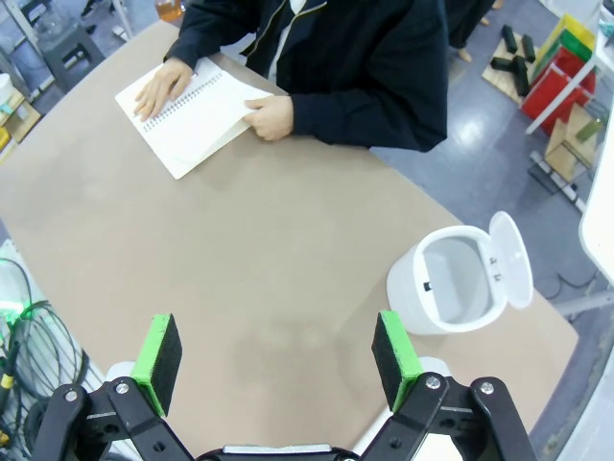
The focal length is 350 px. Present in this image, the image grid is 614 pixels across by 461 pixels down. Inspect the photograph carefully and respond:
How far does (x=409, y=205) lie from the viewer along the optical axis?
1.884ft

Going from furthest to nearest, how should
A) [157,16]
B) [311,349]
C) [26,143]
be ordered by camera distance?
[157,16] > [26,143] > [311,349]

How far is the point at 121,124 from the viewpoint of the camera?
0.607 m

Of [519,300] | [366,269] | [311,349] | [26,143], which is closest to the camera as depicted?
[519,300]

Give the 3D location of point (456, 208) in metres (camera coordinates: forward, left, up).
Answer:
(1.540, -0.701, 0.143)

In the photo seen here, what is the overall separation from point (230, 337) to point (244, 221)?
18.5 cm

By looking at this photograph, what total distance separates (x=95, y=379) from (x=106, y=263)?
0.923 feet

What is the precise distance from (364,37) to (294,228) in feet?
1.071

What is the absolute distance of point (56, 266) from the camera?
0.522 meters

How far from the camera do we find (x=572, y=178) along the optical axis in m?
1.431

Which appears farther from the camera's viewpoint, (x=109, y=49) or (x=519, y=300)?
(x=109, y=49)

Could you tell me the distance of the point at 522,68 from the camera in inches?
68.80

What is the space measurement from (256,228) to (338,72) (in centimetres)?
30.6

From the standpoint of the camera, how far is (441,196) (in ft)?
5.103

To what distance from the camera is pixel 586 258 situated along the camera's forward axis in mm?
1501

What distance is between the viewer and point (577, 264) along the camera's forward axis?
1.488 metres

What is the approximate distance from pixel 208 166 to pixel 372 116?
0.294 m

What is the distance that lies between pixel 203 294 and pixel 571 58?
2212mm

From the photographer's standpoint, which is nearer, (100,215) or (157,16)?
(100,215)

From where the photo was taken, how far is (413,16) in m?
0.424

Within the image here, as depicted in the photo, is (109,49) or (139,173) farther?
(109,49)

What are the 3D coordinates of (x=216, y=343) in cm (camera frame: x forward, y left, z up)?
(50.2, 13.8, -15.8)

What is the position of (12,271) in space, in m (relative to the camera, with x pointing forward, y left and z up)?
(0.628, 0.716, -0.078)
